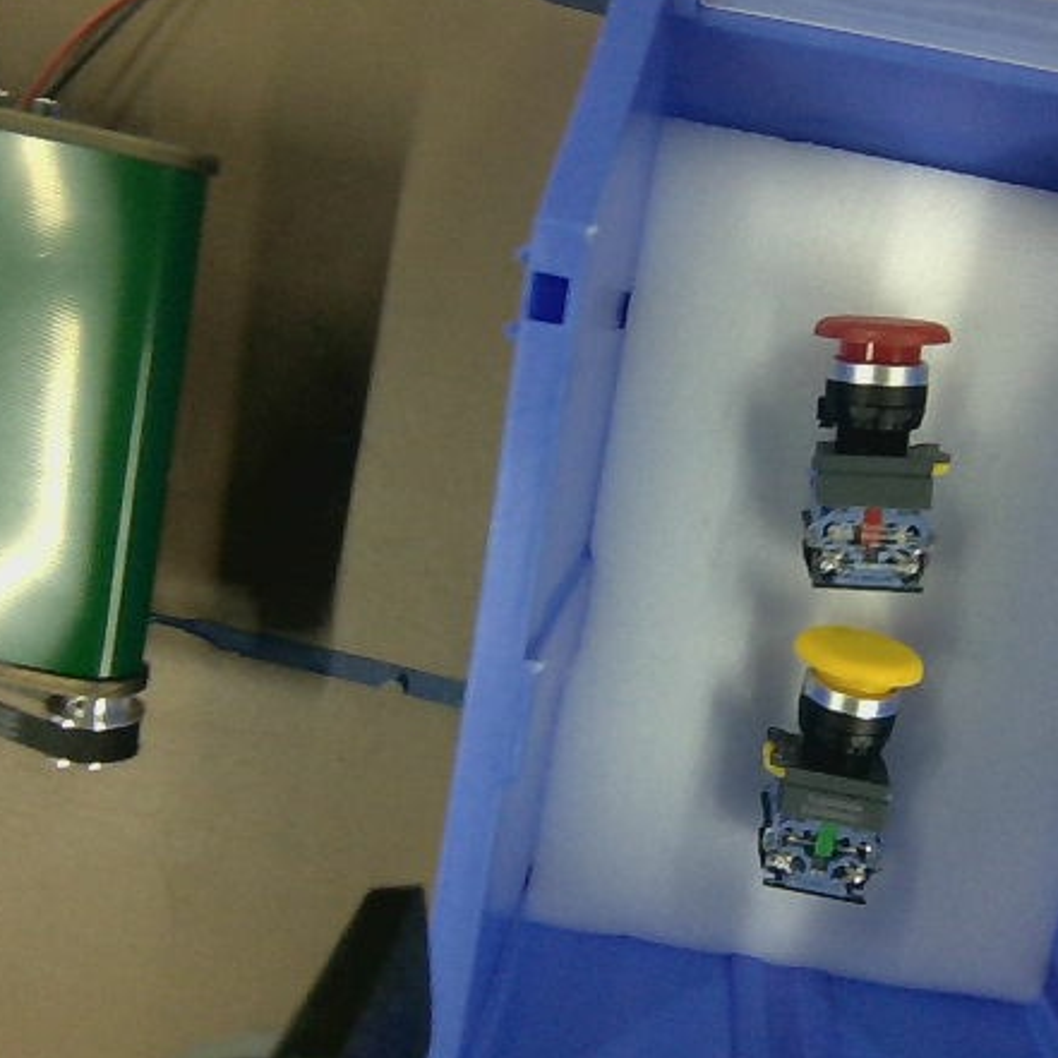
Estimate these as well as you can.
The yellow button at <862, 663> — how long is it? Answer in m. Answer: approx. 0.039 m
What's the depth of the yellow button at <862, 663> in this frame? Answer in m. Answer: approx. 0.329 m
